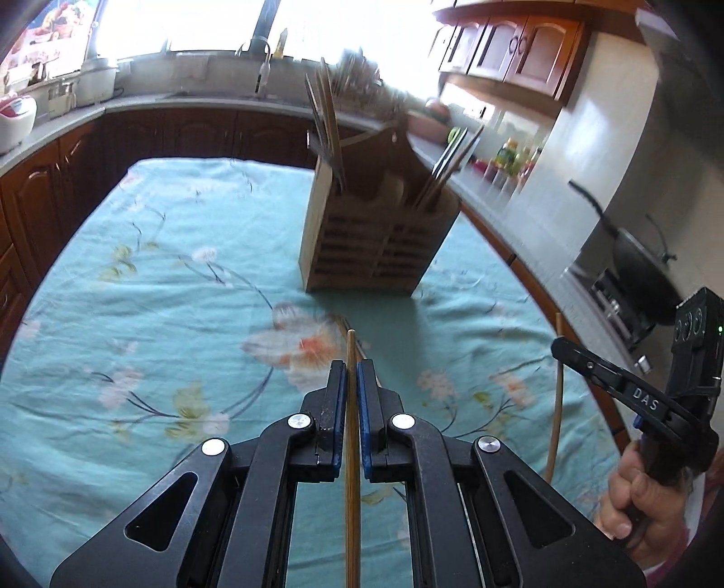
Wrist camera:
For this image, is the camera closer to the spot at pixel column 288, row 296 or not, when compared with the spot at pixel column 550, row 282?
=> yep
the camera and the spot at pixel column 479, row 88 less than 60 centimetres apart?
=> nope
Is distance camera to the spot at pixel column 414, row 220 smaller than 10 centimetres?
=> nope
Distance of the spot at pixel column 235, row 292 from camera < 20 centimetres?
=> nope
